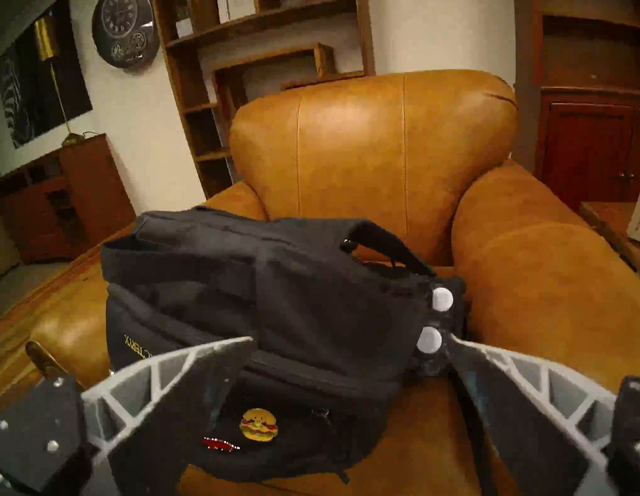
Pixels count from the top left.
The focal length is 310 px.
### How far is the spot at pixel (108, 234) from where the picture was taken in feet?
8.0 ft or so.

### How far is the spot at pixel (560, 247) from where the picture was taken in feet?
1.3 ft or so.

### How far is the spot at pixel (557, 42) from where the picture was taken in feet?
4.0 ft or so.

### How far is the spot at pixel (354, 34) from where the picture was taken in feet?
5.1 ft or so.

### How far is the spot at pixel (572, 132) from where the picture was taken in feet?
3.7 ft or so.

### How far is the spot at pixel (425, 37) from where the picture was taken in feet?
4.8 ft or so.

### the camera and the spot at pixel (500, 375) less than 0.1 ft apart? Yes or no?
No.

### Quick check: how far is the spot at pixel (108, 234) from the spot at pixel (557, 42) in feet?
About 10.8 ft apart.

